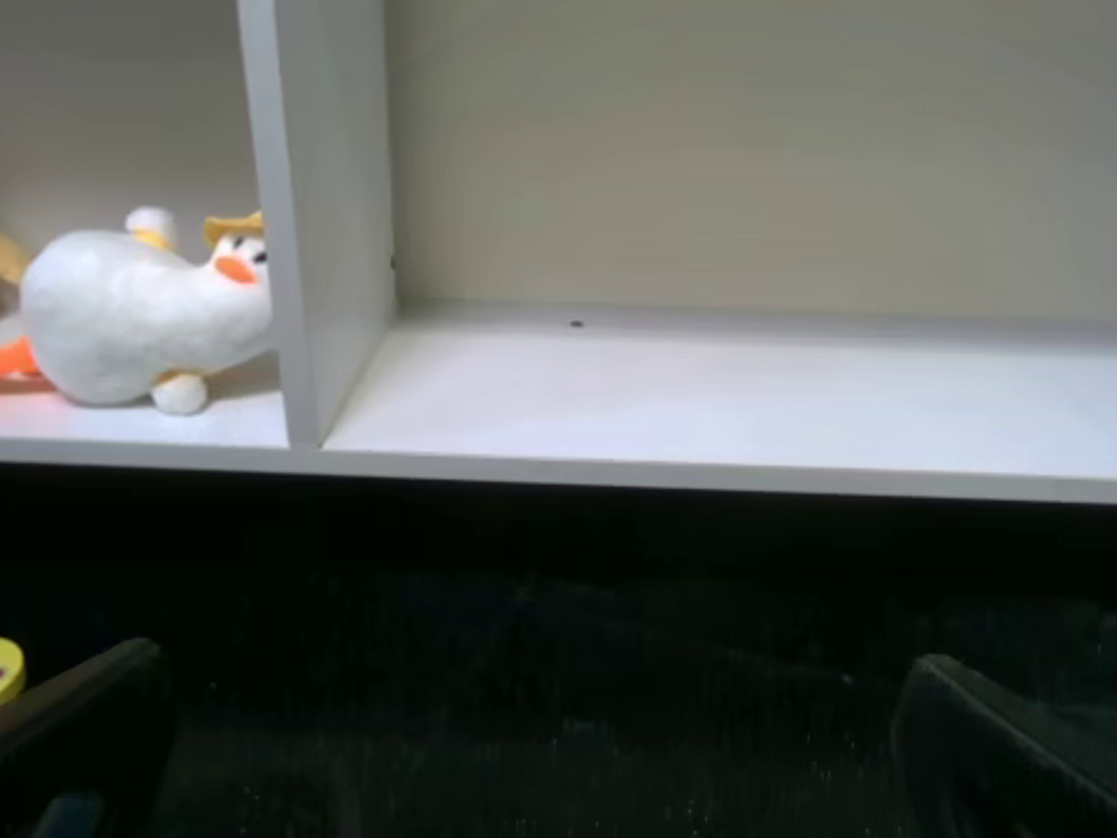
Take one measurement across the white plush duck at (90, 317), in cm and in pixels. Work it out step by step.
Real size ≈ 7.5 cm
Endpoints: (87, 402), (94, 230)
Size in pixels = √((94 - 87)² + (402 - 230)²) = 172 px
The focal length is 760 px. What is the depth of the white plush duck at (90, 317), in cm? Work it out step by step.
Depth = focal length · real size / size in pixels = 760 · 7.5 / 172 = 33.1 cm
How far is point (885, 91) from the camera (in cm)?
42.5
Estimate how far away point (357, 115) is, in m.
0.36
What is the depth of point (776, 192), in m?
0.45
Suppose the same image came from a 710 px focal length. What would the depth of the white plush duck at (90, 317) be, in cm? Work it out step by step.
Depth = focal length · real size / size in pixels = 710 · 7.5 / 172 = 31.0 cm
